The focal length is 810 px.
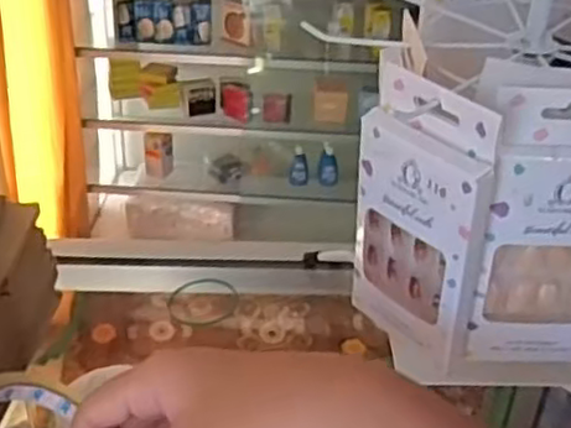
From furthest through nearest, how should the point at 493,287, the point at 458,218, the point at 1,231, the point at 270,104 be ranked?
the point at 270,104 > the point at 1,231 > the point at 493,287 > the point at 458,218

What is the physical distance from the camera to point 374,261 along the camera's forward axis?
0.422 m

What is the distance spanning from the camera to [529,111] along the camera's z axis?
1.170 feet

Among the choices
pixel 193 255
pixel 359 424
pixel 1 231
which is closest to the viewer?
pixel 359 424

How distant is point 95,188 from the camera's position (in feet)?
7.045

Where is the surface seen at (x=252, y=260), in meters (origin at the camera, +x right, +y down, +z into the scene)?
(-0.025, 0.035, 0.604)

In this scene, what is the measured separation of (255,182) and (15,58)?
2.344ft

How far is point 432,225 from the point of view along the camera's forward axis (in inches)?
14.61

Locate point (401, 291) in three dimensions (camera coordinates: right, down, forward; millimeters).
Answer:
(59, 39, 413)

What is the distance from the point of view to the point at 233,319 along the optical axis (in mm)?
2038

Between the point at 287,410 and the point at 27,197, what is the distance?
55.02 inches

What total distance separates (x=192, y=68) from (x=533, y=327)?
5.381 ft

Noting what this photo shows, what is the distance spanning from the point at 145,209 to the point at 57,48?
1.878 feet

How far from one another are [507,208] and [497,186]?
0.016 meters

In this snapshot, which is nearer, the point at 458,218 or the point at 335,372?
the point at 335,372

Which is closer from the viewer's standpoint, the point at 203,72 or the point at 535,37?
the point at 535,37

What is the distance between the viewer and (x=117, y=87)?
2.077 metres

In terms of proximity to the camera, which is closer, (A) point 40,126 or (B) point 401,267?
(B) point 401,267

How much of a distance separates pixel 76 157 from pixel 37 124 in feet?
0.811

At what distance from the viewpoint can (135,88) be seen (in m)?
2.069

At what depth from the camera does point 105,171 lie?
2.321 m

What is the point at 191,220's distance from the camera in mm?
2106

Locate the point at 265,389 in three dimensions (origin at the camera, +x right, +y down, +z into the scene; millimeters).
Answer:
(-8, 69, 321)
